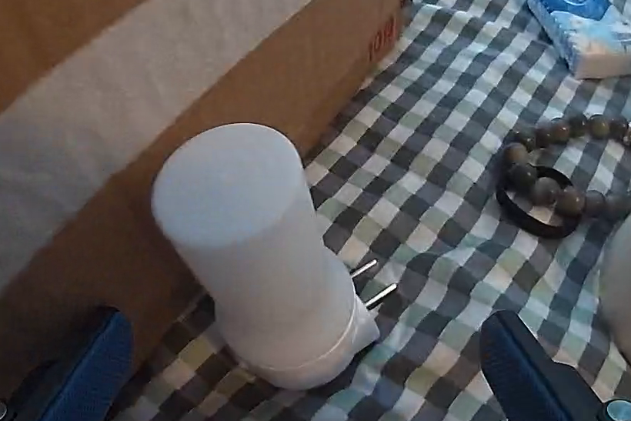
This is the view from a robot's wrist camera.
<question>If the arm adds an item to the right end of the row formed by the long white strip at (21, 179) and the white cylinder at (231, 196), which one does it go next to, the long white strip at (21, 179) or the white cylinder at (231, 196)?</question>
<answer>the white cylinder</answer>
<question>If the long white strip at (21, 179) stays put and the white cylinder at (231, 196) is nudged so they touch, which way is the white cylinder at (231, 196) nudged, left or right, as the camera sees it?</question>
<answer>left</answer>
